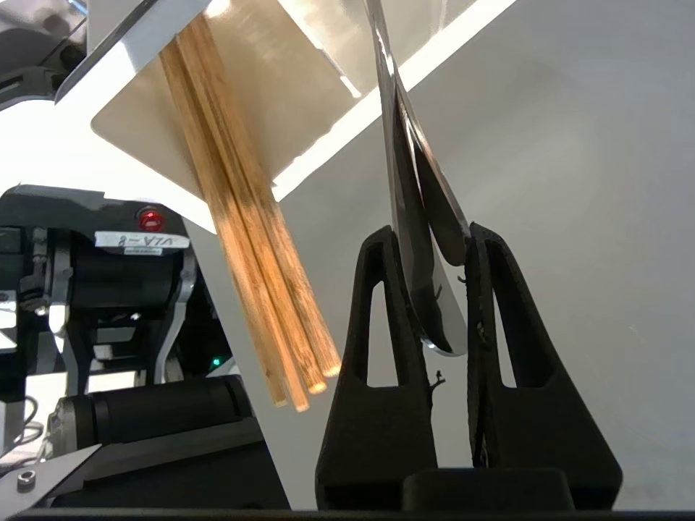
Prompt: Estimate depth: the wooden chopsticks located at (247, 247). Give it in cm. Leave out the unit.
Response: 16.5

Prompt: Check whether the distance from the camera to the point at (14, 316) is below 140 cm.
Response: yes

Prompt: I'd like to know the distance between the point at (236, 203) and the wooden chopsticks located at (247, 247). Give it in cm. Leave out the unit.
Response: 1.8

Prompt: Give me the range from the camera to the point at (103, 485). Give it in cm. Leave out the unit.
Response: 35.3

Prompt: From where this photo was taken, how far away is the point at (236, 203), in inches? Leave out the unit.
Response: 6.8

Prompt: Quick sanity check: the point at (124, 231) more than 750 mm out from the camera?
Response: no

